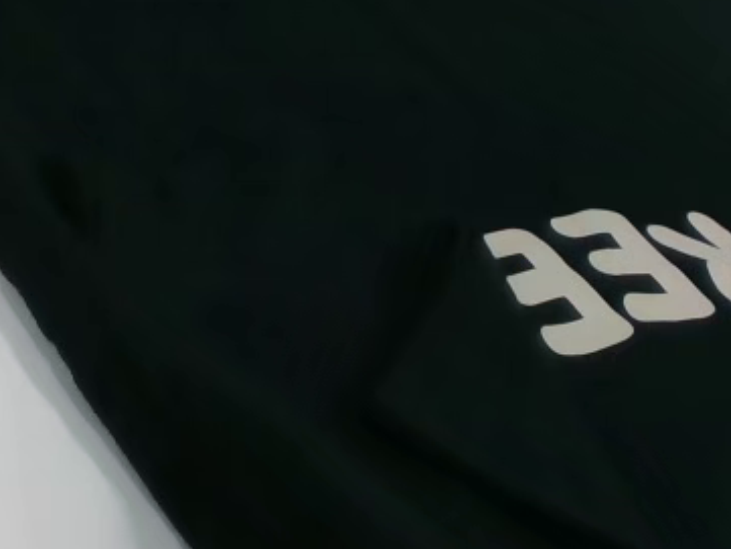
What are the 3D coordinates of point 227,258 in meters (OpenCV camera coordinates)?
(-0.037, -0.004, 0.329)

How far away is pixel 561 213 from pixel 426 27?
4.52 inches

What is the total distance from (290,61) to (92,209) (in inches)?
4.80

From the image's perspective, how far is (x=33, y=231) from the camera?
0.307 meters

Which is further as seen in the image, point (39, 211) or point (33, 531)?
point (39, 211)

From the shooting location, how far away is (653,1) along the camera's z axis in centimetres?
56.9

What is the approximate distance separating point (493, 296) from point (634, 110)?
16.1cm

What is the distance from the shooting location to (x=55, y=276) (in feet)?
0.975

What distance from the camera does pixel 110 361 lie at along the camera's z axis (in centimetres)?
28.1

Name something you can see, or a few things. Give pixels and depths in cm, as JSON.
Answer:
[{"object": "shirt", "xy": [335, 77], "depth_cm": 42.6}]

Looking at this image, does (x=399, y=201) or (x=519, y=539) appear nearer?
(x=519, y=539)

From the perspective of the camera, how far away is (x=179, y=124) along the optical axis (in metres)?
0.374

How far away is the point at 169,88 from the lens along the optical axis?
38.9 cm

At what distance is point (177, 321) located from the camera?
296mm

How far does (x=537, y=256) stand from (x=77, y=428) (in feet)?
0.530

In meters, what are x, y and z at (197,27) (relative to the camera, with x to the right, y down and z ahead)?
(-0.058, -0.085, 0.425)

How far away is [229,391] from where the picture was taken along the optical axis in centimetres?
27.4

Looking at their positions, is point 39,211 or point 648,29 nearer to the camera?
point 39,211
